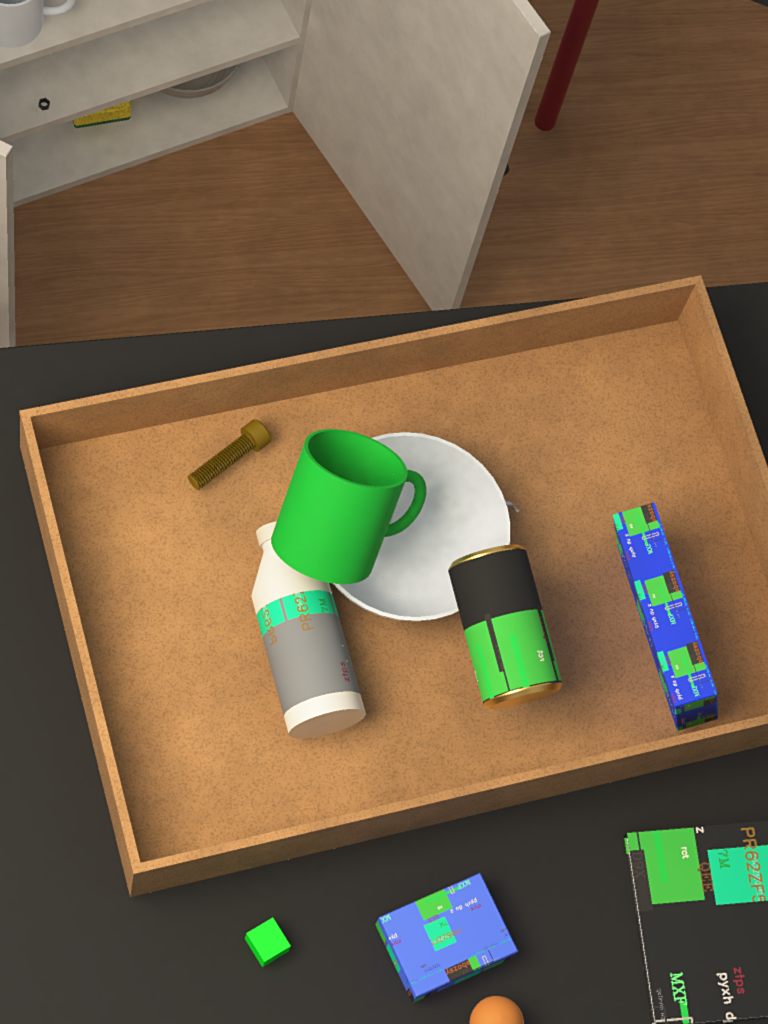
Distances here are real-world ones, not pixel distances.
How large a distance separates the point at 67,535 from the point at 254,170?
128.5 cm

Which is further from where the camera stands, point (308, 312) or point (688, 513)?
point (308, 312)

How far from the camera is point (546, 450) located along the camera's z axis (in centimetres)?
232.3

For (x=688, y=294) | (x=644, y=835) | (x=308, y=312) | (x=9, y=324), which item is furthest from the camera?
(x=308, y=312)

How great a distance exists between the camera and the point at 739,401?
2282 mm

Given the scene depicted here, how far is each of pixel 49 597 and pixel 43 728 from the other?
113mm

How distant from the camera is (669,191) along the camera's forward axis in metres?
3.50

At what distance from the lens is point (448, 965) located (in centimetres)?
211.9

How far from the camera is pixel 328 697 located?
214.7cm

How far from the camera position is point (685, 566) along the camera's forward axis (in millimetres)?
2298

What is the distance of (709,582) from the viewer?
7.529 feet

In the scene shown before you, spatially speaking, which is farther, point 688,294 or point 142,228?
point 142,228

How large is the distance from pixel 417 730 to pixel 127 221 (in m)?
1.34

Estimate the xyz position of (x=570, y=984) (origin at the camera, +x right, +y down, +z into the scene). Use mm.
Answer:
(150, 380, 2152)

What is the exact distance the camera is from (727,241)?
11.425ft

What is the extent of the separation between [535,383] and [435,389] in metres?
0.09

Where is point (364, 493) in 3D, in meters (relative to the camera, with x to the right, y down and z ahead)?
(-0.015, -0.015, 2.105)

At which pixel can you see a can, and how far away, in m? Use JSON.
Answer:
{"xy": [504, 626], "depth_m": 2.139}

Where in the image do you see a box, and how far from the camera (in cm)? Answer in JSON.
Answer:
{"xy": [446, 937], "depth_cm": 212.7}
